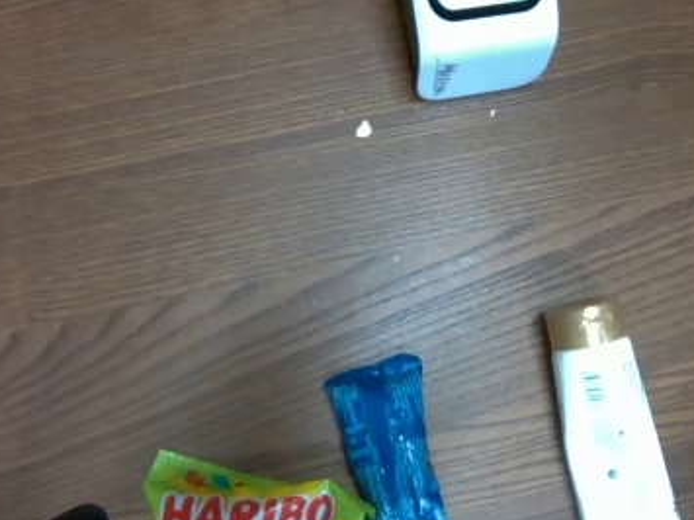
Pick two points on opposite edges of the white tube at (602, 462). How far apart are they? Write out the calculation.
Real size ≈ 5.8 cm
Opposite edges: (571, 471), (659, 446)
Size in pixels = √((659 − 571)² + (471 − 446)²) = 91 px
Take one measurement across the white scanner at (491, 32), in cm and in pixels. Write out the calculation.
Real size ≈ 9.0 cm
Opposite edges: (411, 32), (558, 32)
Size in pixels = 558 − 411 = 147 px
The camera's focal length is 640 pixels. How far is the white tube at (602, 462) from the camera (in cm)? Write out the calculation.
Distance = focal length × real size / size in pixels = 640 × 5.8 / 91 = 40.8 cm
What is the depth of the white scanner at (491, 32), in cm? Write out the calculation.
Distance = focal length × real size / size in pixels = 640 × 9.0 / 147 = 39.2 cm
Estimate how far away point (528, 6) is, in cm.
37.8
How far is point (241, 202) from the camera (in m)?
0.412
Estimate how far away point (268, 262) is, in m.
0.412
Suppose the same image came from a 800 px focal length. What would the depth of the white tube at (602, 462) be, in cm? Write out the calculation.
Distance = focal length × real size / size in pixels = 800 × 5.8 / 91 = 51.0 cm
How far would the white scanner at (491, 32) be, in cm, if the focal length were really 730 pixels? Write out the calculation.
Distance = focal length × real size / size in pixels = 730 × 9.0 / 147 = 44.7 cm
